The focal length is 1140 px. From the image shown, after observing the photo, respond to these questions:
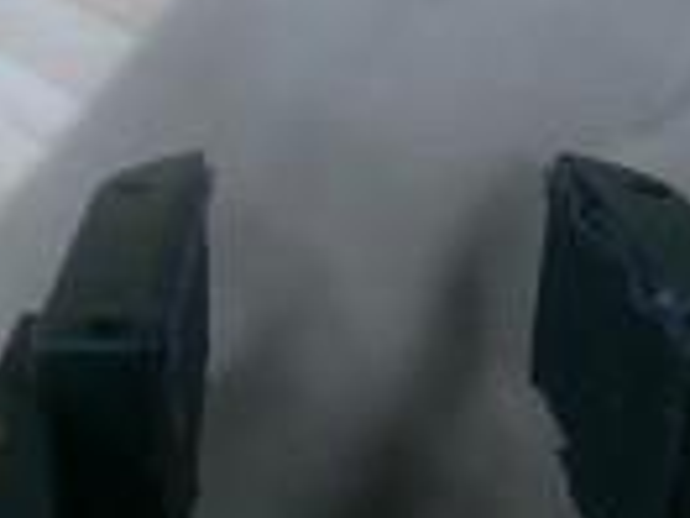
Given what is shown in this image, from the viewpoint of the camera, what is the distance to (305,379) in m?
0.10

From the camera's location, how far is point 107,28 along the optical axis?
147 millimetres

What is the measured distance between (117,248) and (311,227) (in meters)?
0.03

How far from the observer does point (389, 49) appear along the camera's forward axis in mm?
123

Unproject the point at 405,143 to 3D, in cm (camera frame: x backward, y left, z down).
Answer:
(-11.5, -0.6, -1.2)

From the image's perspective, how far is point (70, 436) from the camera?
7.1cm

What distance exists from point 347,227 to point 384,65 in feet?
0.07

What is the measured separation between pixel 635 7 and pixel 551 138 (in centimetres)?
3.2

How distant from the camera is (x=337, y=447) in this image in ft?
0.33

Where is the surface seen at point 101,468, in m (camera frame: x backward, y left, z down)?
(-0.071, 0.015, 0.013)

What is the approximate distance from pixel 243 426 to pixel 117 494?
0.03 metres

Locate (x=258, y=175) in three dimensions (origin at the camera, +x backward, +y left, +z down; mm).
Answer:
(-115, 9, -9)

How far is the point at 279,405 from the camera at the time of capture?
102mm

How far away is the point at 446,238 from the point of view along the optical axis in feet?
0.36

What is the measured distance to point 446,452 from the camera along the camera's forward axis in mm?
100

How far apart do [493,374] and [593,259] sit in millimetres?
20

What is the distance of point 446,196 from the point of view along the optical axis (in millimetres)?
112
